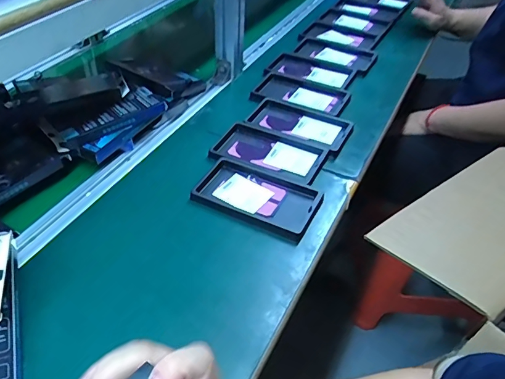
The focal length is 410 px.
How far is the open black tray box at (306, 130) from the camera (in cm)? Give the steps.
Edges: (258, 106), (346, 140)
Actual size ≈ 15.2 cm
Size in the image = √((346 - 258)² + (140 - 106)²) = 94 px
Distance from the camera = focal length · actual size / size in the image = 410 · 15.2 / 94 = 66.3 cm
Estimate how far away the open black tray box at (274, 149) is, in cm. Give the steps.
Edges: (219, 139), (320, 169)
Actual size ≈ 15.8 cm
Size in the image = √((320 - 219)² + (169 - 139)²) = 105 px
Distance from the camera = focal length · actual size / size in the image = 410 · 15.8 / 105 = 61.7 cm
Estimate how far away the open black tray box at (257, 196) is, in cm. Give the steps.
Edges: (206, 175), (311, 219)
Actual size ≈ 15.3 cm
Size in the image = √((311 - 206)² + (219 - 175)²) = 114 px
Distance from the camera = focal length · actual size / size in the image = 410 · 15.3 / 114 = 55.0 cm
